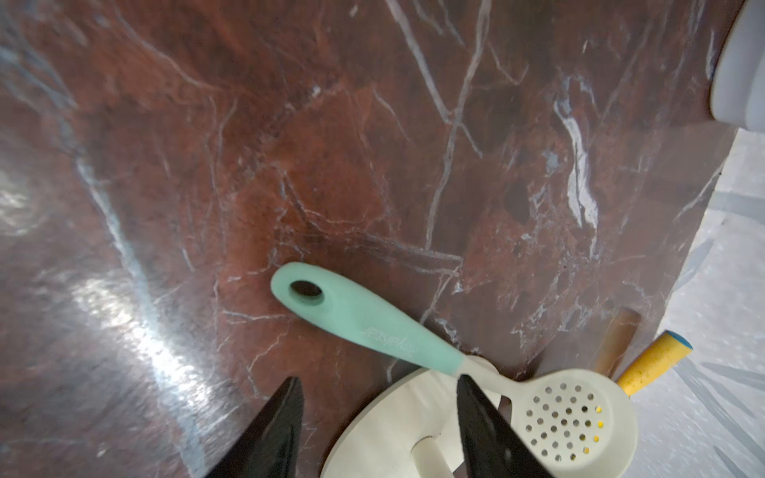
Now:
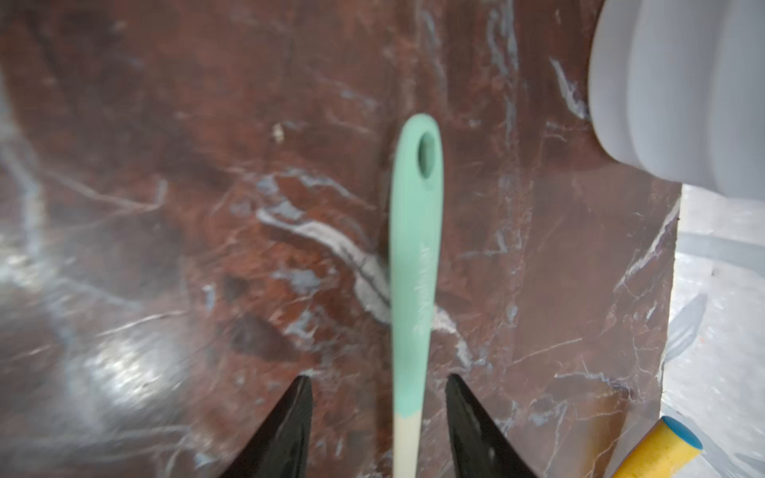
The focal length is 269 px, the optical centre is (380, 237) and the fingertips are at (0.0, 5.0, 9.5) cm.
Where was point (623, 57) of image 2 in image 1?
out of view
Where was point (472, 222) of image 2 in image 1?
[634, 144]
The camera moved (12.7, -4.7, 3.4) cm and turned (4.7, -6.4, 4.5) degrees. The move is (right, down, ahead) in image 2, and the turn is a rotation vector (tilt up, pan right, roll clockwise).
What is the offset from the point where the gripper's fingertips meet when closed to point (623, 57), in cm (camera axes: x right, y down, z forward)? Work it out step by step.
In image 1: out of view, so can't triangulate
Estimated depth ≈ 9.7 cm
Right of the camera ≈ 8.8 cm
Down from the camera ≈ -6.1 cm
Offset = (right, down, depth) - fingertips = (8.8, -6.1, 9.7) - (0.0, 5.0, 9.5) = (8.8, -11.1, 0.2) cm
Between the fingers? no
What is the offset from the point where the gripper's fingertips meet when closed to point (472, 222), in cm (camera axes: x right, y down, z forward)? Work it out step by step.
In image 1: (634, 144)
Lens distortion: small
With the camera's turn undone = (634, 144) rotated by (-4.7, 6.4, -4.5) degrees = (680, 136)
Disparity in x = 680 - 472 = 208 px
Pixels from centre = 680 - 380 = 300 px
Depth = (focal length · move right - pixels from centre · move ahead) / disparity = (269 · 12.7 - 300 · 3.4) / 208 = (3416.3 - 1020) / 208 = 2396.3 / 208 = 11.5 cm
Right of the camera = (x - centre x) · depth / focal length = (472 - 380) · 11.5 / 269 = 3.9 cm
Down from the camera = (y - centre y) · depth / focal length = (222 - 237) · 11.5 / 269 = -0.6 cm
Offset = (right, down, depth) - fingertips = (3.9, -0.6, 11.5) - (0.0, 5.0, 9.5) = (3.9, -5.6, 2.0) cm
Between the fingers? no
